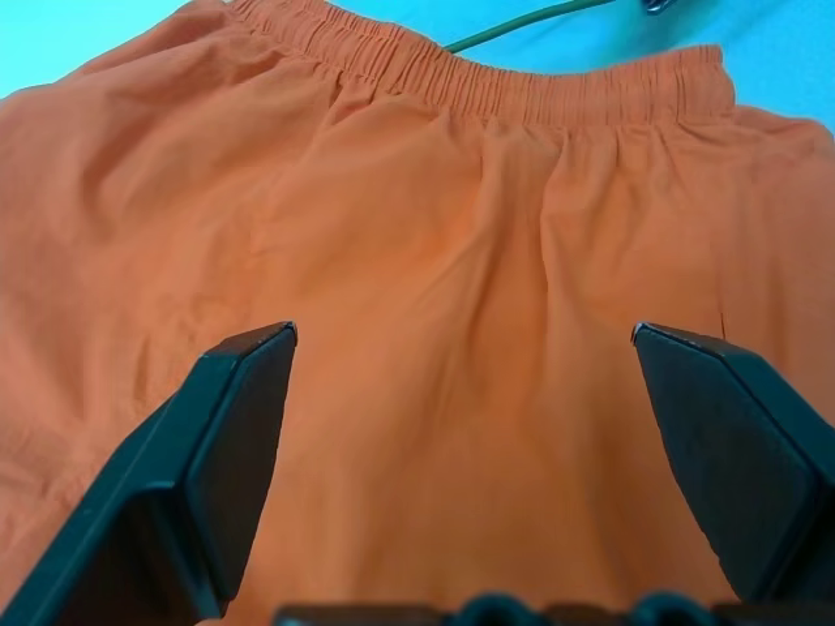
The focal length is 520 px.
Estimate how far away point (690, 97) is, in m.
0.199
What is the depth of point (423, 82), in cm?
22.9
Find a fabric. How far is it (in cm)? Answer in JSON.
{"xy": [465, 228], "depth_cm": 19.5}
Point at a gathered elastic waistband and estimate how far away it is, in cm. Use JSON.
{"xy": [683, 85], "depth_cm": 20.0}
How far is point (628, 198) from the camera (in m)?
0.192
